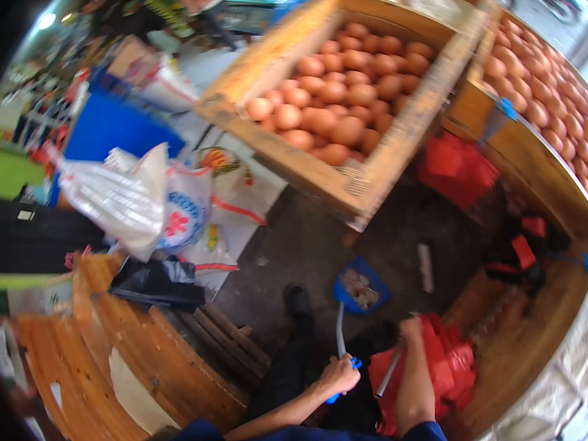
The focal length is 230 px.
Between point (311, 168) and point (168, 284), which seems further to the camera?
point (168, 284)

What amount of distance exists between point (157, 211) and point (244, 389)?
1.141m

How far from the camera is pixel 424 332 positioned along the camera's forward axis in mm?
520

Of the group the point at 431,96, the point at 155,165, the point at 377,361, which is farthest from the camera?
the point at 155,165

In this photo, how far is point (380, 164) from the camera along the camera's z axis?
0.796 ft

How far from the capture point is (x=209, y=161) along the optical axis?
100.5 cm

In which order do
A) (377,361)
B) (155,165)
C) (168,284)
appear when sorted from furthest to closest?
(168,284) → (155,165) → (377,361)

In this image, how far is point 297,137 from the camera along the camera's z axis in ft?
1.241

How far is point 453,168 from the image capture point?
45.0 centimetres

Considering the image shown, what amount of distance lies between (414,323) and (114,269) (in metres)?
1.146

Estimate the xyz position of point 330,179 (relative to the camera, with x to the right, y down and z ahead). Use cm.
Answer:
(4.1, -4.7, 25.9)

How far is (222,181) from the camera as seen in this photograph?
0.969 m

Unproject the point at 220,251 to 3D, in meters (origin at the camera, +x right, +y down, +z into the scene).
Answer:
(-0.395, 0.164, 1.176)

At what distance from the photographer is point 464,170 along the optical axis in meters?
0.426

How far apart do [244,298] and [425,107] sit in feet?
4.368

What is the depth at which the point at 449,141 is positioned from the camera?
43.0cm

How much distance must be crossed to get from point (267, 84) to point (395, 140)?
0.290m

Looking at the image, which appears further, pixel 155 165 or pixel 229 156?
pixel 229 156

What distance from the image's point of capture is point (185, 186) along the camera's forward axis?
0.791m

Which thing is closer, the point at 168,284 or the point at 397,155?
the point at 397,155

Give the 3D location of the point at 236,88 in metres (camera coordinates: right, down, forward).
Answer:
(-0.107, -0.233, 0.349)

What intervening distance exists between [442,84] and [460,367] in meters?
0.597

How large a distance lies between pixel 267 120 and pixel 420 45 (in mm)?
357
